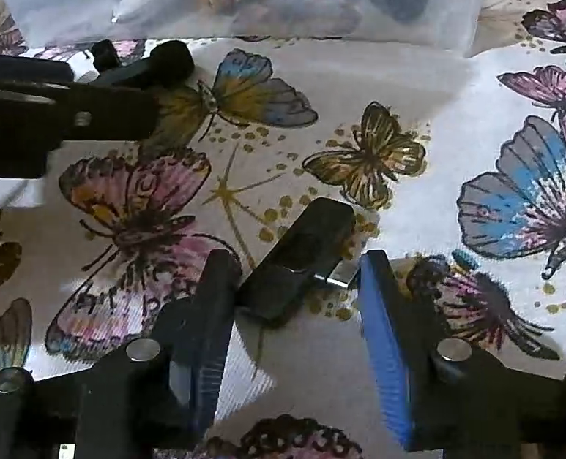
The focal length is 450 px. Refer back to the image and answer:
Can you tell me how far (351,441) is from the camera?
104 millimetres

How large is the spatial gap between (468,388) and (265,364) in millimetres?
61

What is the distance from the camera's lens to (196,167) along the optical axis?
16.0cm

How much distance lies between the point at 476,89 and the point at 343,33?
66 millimetres

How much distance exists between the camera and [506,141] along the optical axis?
15.1 centimetres

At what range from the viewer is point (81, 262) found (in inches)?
5.54

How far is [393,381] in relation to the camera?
8.0 cm

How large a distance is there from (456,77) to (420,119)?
0.033 metres

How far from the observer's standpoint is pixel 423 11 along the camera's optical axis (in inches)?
6.73

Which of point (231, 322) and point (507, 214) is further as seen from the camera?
point (507, 214)

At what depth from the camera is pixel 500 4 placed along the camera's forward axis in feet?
0.661

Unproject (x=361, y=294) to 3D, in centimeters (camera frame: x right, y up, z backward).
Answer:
(2.0, -1.7, -11.5)

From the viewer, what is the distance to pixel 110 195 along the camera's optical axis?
6.16 inches

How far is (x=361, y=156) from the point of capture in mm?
155

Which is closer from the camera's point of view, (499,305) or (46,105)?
(46,105)

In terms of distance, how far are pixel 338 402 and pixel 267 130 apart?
0.331 ft

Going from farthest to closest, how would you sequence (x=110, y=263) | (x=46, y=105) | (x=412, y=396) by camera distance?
(x=110, y=263)
(x=46, y=105)
(x=412, y=396)

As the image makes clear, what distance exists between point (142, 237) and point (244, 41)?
0.110 m

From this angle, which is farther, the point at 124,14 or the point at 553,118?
the point at 124,14

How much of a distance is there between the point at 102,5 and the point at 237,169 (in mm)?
122

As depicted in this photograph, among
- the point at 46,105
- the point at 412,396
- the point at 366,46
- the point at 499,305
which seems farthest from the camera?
the point at 366,46

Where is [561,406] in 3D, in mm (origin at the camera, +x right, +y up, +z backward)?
(49, -34, -66)

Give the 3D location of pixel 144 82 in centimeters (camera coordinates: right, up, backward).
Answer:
(-6.0, 6.2, -18.0)
